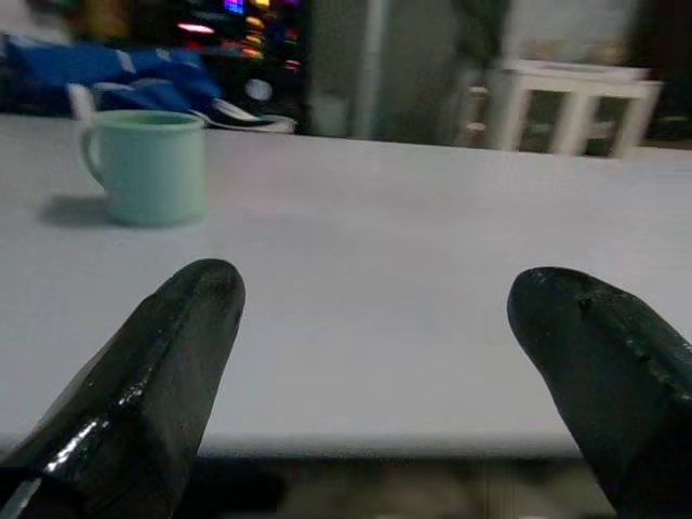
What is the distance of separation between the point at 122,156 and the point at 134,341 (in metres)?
0.302

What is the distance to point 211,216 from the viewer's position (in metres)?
0.388

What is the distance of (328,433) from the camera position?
187 mm

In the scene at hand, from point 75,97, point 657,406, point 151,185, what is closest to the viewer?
point 657,406

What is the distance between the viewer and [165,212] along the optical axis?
1.132ft

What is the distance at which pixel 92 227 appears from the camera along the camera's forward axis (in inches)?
13.72

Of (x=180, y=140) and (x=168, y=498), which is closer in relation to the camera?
(x=168, y=498)

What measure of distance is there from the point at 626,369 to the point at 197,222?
0.353m

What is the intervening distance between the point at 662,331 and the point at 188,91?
0.904 metres

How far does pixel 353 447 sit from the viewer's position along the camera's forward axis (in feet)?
0.602

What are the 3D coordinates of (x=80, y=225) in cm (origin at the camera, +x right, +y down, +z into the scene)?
(-21.2, -2.4, 34.9)

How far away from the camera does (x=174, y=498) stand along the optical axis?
0.068 m

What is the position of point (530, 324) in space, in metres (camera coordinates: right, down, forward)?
(0.040, 0.015, 0.095)

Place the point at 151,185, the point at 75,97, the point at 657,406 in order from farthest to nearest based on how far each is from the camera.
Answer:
1. the point at 75,97
2. the point at 151,185
3. the point at 657,406

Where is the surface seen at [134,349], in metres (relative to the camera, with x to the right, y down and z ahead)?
(-0.030, 0.014, 0.063)

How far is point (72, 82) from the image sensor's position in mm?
733

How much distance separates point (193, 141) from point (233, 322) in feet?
0.929

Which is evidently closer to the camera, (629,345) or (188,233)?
(629,345)

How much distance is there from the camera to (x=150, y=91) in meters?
0.792

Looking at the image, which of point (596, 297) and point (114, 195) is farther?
point (114, 195)

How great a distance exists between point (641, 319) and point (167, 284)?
0.081m

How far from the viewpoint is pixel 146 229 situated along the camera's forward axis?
0.350 meters

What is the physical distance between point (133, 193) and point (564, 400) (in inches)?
13.01
